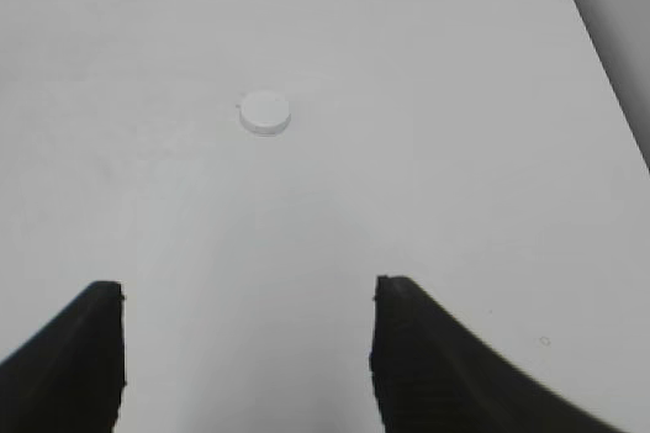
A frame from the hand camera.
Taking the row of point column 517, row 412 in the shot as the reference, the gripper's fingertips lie above it.
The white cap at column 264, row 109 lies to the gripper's right.
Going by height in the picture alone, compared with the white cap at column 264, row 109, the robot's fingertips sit lower.
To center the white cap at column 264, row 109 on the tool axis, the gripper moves 16 mm right and 60 mm down.
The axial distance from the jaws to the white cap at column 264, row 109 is 359 mm.
